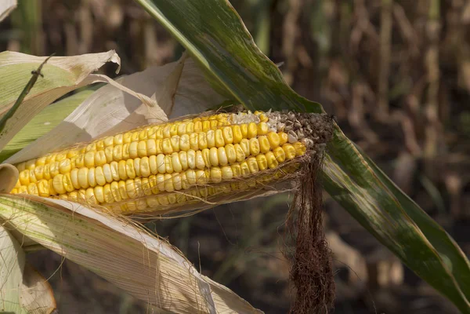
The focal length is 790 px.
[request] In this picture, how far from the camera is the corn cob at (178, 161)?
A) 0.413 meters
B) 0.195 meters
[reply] A)
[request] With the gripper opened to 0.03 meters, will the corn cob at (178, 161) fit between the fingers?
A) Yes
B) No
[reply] B)
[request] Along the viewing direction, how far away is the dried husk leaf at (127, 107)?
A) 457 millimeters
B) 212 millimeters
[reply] A)
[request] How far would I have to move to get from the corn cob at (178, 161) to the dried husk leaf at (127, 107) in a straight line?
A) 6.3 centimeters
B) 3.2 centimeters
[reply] A)
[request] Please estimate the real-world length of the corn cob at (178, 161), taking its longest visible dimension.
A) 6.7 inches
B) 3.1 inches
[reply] A)
